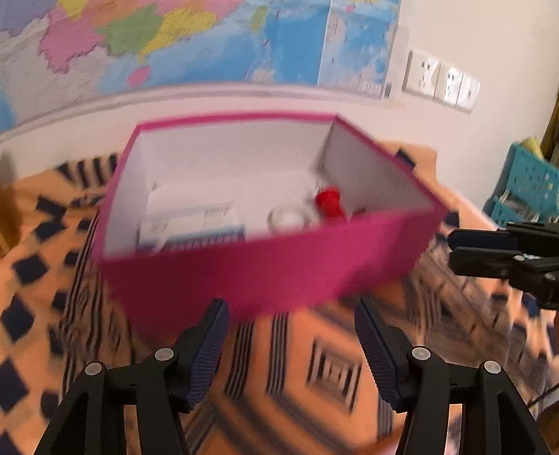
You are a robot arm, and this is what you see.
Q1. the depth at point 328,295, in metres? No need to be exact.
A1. 0.23 metres

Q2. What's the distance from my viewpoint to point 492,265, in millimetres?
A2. 118 millimetres

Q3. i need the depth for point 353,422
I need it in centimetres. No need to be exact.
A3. 15 centimetres

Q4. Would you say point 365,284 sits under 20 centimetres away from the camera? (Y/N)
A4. N

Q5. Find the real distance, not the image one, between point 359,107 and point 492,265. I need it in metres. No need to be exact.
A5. 0.38 metres

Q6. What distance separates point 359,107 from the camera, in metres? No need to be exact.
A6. 0.41 metres

